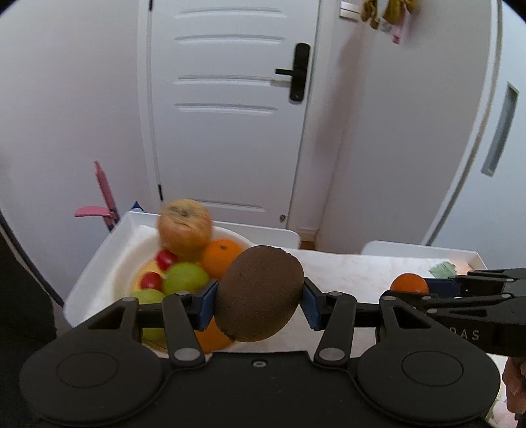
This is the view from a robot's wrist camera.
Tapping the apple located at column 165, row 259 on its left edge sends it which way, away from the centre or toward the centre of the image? toward the centre
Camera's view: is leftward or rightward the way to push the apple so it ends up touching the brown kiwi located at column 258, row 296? rightward
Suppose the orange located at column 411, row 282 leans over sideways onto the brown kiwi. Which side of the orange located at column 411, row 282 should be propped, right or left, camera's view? left
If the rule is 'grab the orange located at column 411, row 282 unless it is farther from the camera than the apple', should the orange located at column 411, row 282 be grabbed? yes
